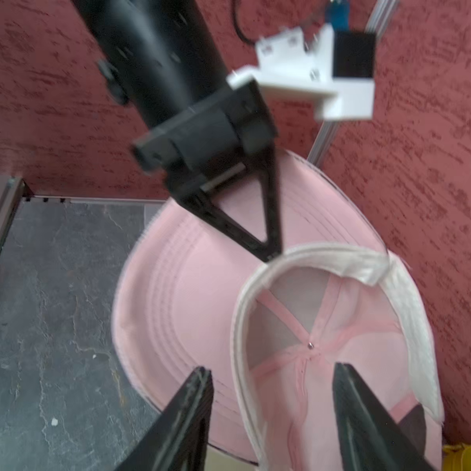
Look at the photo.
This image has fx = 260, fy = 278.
Centering the tool tip on the pink cap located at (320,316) calls for a sideways translation of 4 cm to the right.
The pink cap has a depth from the camera of 24 cm.
